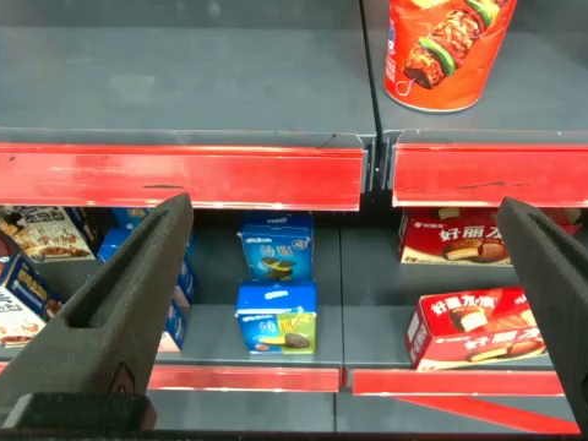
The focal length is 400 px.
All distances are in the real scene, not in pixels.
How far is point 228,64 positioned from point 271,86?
45 millimetres

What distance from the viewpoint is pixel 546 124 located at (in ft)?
0.782

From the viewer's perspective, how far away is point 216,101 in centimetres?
27.0

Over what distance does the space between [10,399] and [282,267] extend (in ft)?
1.750

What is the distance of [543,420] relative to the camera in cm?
57.9

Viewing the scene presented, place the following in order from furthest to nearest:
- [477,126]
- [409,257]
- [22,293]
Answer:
[409,257]
[22,293]
[477,126]

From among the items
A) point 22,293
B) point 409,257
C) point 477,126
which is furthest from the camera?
point 409,257

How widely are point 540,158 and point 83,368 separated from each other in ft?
0.836

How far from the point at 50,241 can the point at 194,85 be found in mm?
510

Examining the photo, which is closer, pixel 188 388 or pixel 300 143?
pixel 300 143

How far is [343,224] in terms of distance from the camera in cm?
70.8

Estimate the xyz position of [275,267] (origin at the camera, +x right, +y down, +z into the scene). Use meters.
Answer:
(-0.027, 0.070, 0.597)

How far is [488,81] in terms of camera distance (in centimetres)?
27.0

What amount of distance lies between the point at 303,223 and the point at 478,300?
0.249 m

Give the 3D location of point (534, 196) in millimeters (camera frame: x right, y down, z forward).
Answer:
(153, -15, 244)

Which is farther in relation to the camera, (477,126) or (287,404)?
(287,404)

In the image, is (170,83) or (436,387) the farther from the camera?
(436,387)

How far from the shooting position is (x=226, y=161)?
0.249 metres

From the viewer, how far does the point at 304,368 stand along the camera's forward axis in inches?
22.19

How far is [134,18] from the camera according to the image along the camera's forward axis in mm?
351

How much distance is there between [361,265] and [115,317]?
59.9 cm

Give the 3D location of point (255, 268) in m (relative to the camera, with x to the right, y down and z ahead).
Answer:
(-0.057, 0.073, 0.605)

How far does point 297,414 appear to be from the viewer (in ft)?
1.959
